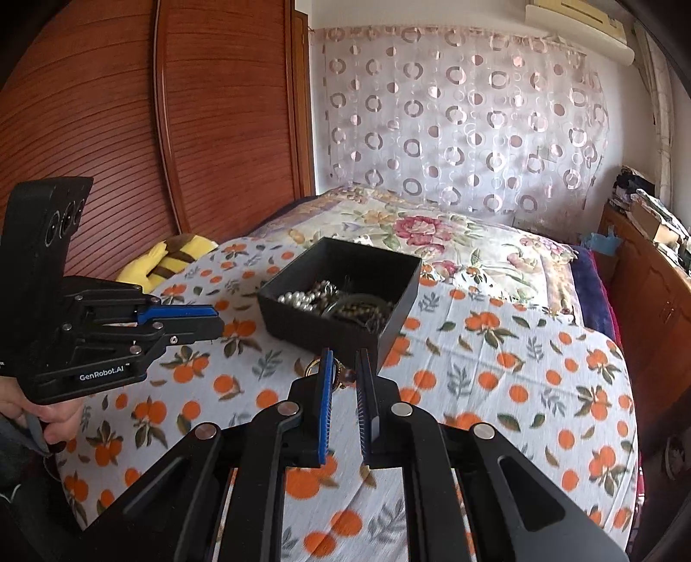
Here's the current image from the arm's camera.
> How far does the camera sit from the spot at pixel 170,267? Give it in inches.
21.7 inches
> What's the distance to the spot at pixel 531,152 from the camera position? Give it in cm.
133.7 centimeters
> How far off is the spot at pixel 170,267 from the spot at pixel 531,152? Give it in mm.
2127 millimeters
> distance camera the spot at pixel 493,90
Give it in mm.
1220 millimeters
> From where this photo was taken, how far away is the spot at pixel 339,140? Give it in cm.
200.1 centimeters
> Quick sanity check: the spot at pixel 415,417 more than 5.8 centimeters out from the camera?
Yes
